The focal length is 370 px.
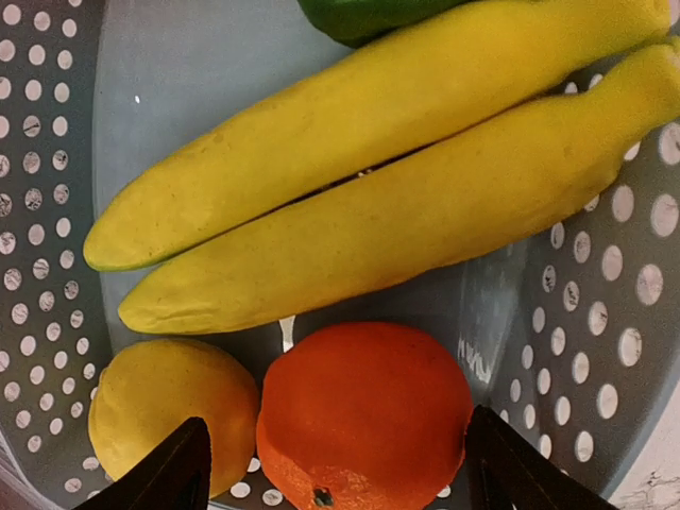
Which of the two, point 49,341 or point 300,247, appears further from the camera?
point 49,341

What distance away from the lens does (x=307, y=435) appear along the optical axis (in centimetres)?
9.0

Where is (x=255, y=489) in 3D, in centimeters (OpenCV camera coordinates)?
(-3.2, 10.0, 13.0)

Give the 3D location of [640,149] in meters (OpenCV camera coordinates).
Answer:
(0.071, -0.024, 0.061)

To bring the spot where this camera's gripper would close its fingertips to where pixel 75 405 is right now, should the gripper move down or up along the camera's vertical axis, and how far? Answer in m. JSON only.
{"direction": "down", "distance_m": 0.022}

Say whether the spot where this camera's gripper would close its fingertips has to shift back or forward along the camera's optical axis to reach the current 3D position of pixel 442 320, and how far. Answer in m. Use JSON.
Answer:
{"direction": "forward", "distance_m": 0.042}

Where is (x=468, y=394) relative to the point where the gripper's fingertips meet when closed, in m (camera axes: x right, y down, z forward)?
(0.041, -0.008, 0.008)

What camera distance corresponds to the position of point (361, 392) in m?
0.092

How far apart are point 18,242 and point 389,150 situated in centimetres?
14.1

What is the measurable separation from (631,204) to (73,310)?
208 mm

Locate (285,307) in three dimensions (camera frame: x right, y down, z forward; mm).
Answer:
(-13, 16, 106)

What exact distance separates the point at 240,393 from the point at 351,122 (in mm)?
95

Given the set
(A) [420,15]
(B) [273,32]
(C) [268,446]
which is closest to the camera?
(A) [420,15]

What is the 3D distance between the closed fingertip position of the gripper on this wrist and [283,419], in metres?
0.016

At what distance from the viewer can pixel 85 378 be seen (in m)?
0.146

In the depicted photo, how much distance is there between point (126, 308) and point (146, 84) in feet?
0.308

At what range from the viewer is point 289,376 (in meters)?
0.101

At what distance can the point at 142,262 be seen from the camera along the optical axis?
0.110m

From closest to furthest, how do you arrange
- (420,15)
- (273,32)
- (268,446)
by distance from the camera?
(420,15), (268,446), (273,32)

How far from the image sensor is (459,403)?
0.315 feet

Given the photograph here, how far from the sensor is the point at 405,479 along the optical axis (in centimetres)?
8.4

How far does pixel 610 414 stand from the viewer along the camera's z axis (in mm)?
64

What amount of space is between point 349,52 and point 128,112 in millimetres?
98

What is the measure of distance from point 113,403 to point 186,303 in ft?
0.140

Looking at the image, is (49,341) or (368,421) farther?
(49,341)

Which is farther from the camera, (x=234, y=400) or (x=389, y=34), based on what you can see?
(x=234, y=400)

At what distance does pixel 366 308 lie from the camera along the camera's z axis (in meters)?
0.139
